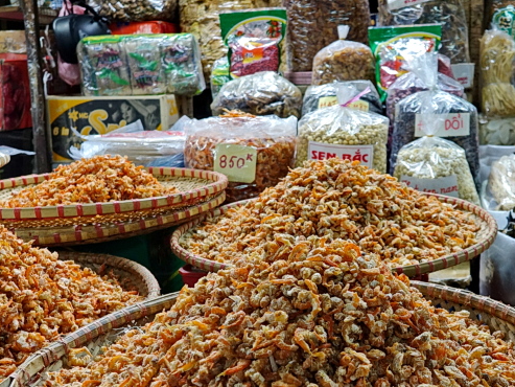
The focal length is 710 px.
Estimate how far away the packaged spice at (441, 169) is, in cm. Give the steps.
Edge pixels: (393, 171), (477, 193)
Real size ≈ 20.2 cm
Apparent size = √((477 − 393)² + (193 − 171)²) = 87 px
Depth = focal length × real size ÷ apparent size = 710 × 20.2 ÷ 87 = 164.9 cm
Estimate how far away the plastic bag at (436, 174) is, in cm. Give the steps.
Edge pixels: (393, 166), (476, 187)
Real size ≈ 19.6 cm
Apparent size = √((476 − 393)² + (187 − 166)²) = 86 px
Depth = focal length × real size ÷ apparent size = 710 × 19.6 ÷ 86 = 161.8 cm
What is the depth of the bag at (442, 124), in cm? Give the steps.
Edge pixels: (396, 103), (475, 177)
Real size ≈ 23.1 cm
Apparent size = √((475 − 396)² + (177 − 103)²) = 108 px
Depth = focal length × real size ÷ apparent size = 710 × 23.1 ÷ 108 = 151.9 cm
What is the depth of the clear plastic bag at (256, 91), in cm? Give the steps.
Edge pixels: (213, 97), (301, 100)
Real size ≈ 22.2 cm
Apparent size = √((301 − 213)² + (100 − 97)²) = 88 px
Depth = focal length × real size ÷ apparent size = 710 × 22.2 ÷ 88 = 179.1 cm
